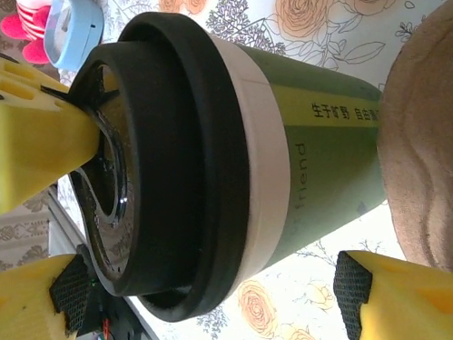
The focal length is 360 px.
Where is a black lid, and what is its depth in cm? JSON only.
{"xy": [163, 190], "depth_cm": 7.4}
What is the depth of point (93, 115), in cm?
11.5
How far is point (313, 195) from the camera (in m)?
0.102
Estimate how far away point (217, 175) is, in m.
0.072
